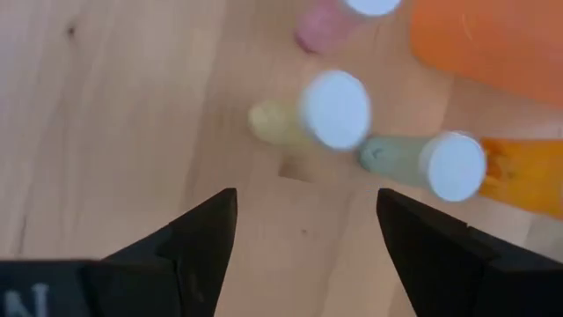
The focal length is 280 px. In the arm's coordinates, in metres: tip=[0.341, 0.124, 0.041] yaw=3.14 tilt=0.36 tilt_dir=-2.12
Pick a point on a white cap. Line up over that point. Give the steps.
White cap: pixel (452, 157)
Where the gripper would land: (286, 189)
Offset right in the image ≈ 0.054 m
Offset up in the image ≈ 0.019 m
Image right, in the arm's axes = (cos(yaw), sin(yaw)) = (cos(3.14), sin(3.14)) = (-1.000, 0.002)
Image up, in the arm's axes = (-sin(yaw), cos(yaw)) = (-0.002, -1.000)
Move = offset right × image right + offset up × image up = 0.054 × (-1.000, 0.002) + 0.019 × (-0.002, -1.000) = (-0.054, -0.019) m
Target = tip + move = (0.341, 0.124) + (-0.054, -0.019) = (0.287, 0.105) m
Distance to move = √((-0.054)² + (-0.019)²) = 0.057 m
Lined up before the move (within 0.02 m)? 0.057 ≥ 0.02, so no
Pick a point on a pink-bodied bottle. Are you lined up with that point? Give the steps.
Pink-bodied bottle: pixel (332, 18)
Where the gripper would land: (286, 189)
Offset right in the image ≈ 0.010 m
Offset up in the image ≈ 0.072 m
Image right, in the arm's axes = (cos(yaw), sin(yaw)) = (cos(3.14), sin(3.14)) = (-1.000, 0.002)
Image up, in the arm's axes = (-sin(yaw), cos(yaw)) = (-0.002, -1.000)
Move = offset right × image right + offset up × image up = 0.010 × (-1.000, 0.002) + 0.072 × (-0.002, -1.000) = (-0.010, -0.072) m
Target = tip + move = (0.341, 0.124) + (-0.010, -0.072) = (0.331, 0.052) m
Distance to move = √((-0.010)² + (-0.072)²) = 0.073 m
Lined up (within 0.02 m)? 0.073 ≥ 0.02, so no
